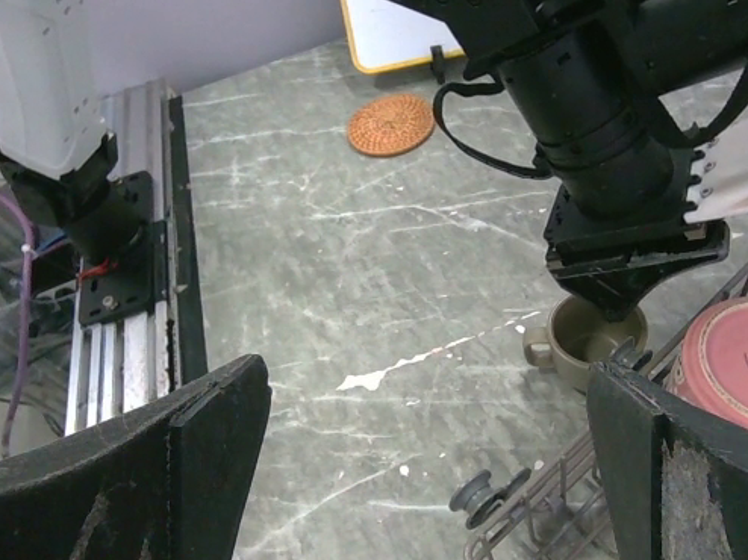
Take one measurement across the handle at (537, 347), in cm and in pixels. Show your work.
Actual size ≈ 2.9 cm
Edges: (534, 327), (540, 366)
Apparent size = √((540 - 534)² + (366 - 327)²) = 39 px
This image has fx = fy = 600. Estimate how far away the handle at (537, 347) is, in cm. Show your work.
Depth = focal length × actual size / apparent size = 600 × 2.9 / 39 = 44.6 cm
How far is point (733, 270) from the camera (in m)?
0.476
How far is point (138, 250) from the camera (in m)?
0.588
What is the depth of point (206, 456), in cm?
11.1
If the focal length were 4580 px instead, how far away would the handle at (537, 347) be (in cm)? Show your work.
Depth = focal length × actual size / apparent size = 4580 × 2.9 / 39 = 340.6 cm
